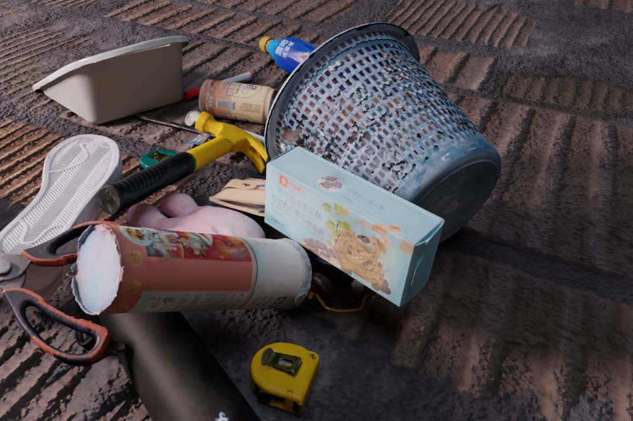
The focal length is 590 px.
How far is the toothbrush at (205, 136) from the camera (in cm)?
88.1
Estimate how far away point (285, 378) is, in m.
0.491
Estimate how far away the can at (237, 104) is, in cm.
92.5
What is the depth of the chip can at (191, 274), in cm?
51.1
